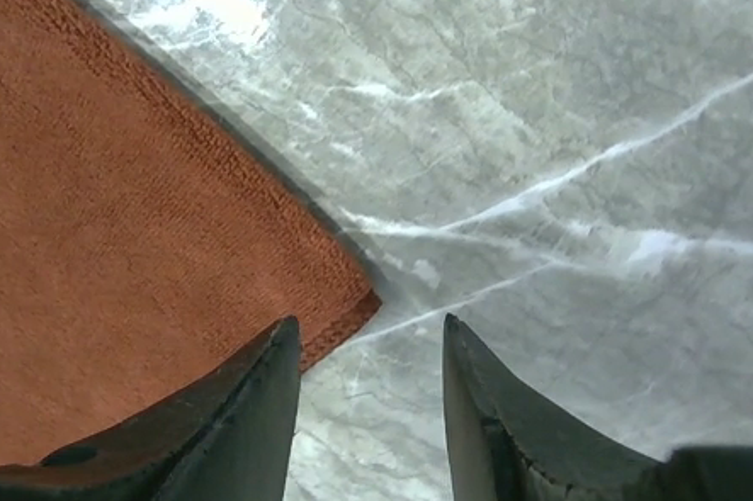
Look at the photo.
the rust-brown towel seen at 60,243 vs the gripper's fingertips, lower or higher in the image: higher
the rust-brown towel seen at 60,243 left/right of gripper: left
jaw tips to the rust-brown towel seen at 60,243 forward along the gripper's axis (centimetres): 4
